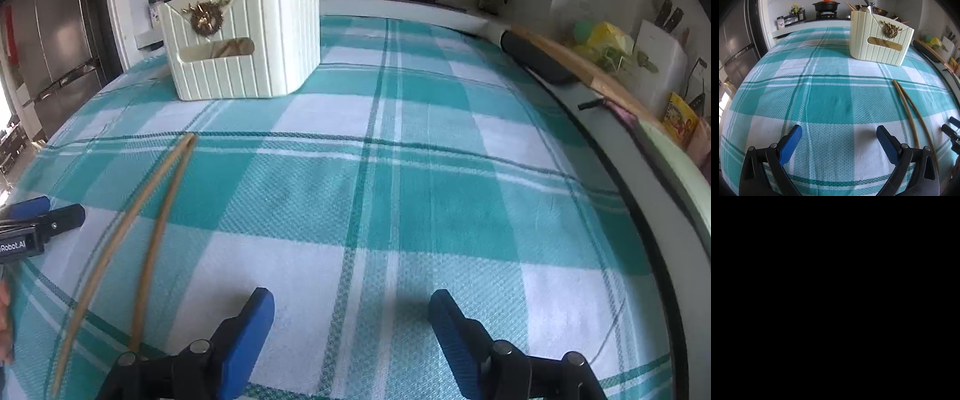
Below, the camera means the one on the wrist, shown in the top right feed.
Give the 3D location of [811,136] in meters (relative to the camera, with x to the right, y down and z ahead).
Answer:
(-0.034, 0.047, 0.109)

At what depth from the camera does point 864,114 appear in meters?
0.129

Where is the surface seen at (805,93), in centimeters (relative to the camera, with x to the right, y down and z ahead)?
(-5.6, -1.1, 15.0)

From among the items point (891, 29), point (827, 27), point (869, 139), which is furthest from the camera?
point (827, 27)

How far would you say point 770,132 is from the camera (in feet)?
0.346

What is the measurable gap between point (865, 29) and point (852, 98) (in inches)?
5.95

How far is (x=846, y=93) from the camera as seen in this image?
15.2cm

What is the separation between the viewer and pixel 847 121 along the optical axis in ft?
0.402

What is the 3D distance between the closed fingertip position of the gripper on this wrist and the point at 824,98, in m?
0.044

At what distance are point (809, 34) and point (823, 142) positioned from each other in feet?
1.724

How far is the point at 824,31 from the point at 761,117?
510mm

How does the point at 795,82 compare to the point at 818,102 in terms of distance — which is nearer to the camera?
the point at 818,102

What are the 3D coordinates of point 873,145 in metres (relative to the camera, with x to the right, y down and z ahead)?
(0.043, 0.058, 0.102)

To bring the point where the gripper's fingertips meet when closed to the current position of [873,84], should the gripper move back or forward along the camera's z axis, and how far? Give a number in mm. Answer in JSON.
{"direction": "forward", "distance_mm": 37}

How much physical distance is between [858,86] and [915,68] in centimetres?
26.3

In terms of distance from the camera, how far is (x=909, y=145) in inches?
3.77

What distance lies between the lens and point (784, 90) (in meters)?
0.153

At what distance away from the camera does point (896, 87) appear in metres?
0.161

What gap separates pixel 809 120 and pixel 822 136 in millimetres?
29

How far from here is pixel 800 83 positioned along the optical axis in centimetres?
16.3

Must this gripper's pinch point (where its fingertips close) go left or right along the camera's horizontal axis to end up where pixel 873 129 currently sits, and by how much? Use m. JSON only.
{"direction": "right", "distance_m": 0.048}

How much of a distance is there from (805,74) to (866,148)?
0.172 meters

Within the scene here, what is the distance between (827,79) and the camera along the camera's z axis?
17.0 centimetres

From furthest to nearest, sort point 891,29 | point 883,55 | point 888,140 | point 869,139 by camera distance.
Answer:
point 883,55 > point 891,29 > point 869,139 > point 888,140

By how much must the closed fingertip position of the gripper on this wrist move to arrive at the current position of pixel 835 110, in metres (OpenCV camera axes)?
(-0.004, -0.019, 0.002)

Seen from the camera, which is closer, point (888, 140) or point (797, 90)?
point (888, 140)

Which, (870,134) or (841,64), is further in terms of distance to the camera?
(841,64)
